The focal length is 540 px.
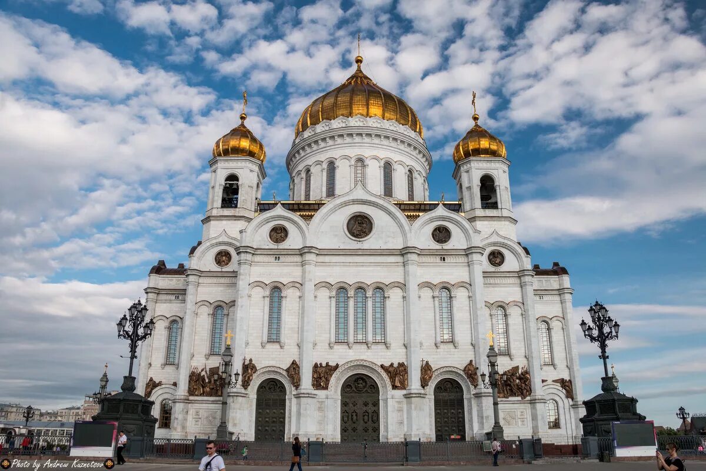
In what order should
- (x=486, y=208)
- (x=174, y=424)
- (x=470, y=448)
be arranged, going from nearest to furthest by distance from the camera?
(x=470, y=448) < (x=174, y=424) < (x=486, y=208)

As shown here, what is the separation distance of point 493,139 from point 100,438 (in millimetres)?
26252

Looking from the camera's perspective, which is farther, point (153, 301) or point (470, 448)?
point (153, 301)

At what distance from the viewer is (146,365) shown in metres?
28.6

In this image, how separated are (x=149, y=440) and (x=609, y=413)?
15539 millimetres

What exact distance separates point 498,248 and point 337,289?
9.37 m

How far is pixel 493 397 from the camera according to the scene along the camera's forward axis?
22.5 m

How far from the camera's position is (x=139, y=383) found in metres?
28.1

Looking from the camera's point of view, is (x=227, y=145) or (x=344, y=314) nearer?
(x=344, y=314)

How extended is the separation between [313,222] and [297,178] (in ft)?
27.7

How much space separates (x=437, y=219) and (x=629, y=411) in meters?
14.2

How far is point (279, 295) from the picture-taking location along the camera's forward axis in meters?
28.0

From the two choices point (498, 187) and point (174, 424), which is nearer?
point (174, 424)

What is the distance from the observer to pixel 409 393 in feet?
83.4

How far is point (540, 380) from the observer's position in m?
26.9

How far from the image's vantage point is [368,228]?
29.2m

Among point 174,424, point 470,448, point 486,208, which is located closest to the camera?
point 470,448

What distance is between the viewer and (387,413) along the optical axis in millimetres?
25656

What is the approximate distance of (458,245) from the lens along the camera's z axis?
2886cm

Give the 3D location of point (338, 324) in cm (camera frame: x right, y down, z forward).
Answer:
(-73, 451, 2747)

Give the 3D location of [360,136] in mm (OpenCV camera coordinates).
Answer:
(473, -6335, 34656)

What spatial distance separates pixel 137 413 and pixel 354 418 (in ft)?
35.4

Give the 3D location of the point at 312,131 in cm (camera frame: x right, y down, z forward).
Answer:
(-272, -690, 3581)
